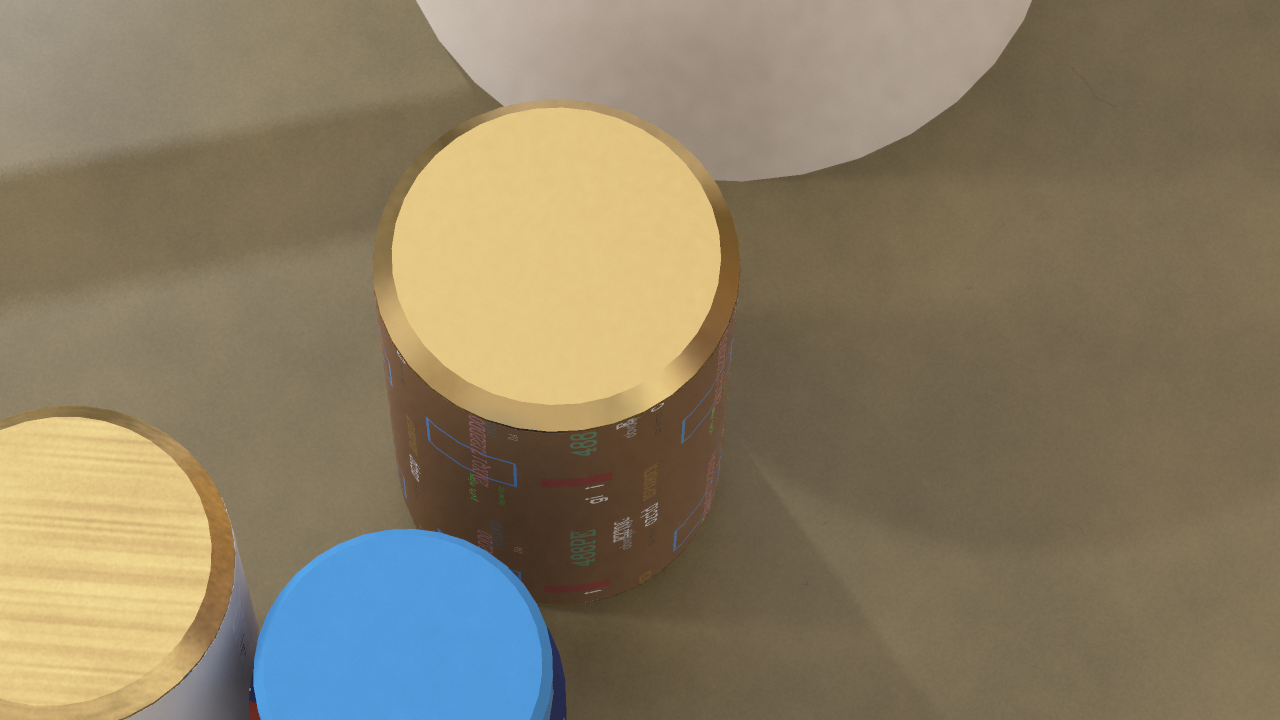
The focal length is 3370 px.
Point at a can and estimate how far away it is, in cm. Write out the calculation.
Position in the image: (559, 342)
Edge pixels: (380, 334), (729, 370)
Size in pixels = sqrt((729 - 380)**2 + (370 - 334)**2) = 351 px
Real size ~ 7.3 cm
Distance = focal length * real size / size in pixels = 3370 * 7.3 / 351 = 70.1 cm
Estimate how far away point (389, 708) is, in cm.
63.1
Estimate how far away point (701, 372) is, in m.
0.67
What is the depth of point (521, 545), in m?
0.72
